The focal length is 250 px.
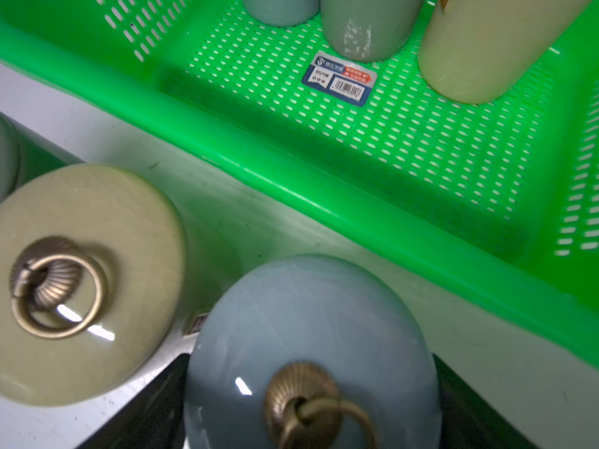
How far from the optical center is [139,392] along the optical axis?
77 millimetres

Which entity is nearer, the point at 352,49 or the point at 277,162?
the point at 277,162

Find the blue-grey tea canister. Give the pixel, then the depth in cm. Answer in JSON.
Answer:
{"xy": [309, 330], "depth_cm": 7.0}

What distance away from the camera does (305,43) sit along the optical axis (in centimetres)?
21.6

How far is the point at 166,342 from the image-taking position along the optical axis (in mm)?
90

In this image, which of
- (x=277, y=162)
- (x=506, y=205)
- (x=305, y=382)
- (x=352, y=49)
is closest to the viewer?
(x=305, y=382)

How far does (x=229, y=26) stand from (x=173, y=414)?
0.262 meters

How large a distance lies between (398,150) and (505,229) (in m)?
0.089

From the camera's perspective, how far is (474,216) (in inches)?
6.87

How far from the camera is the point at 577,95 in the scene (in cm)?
18.8

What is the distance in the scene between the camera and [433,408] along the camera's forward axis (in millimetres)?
69

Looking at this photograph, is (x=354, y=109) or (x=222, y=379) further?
(x=354, y=109)

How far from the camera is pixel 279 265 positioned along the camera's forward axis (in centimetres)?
8.2

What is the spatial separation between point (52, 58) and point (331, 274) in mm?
129

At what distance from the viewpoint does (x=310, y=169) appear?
0.084 m

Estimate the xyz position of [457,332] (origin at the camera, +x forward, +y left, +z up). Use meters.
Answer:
(0.159, -0.101, -0.064)

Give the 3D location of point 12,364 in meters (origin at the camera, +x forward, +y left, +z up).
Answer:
(0.078, 0.087, -0.040)

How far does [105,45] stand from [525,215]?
1.013ft
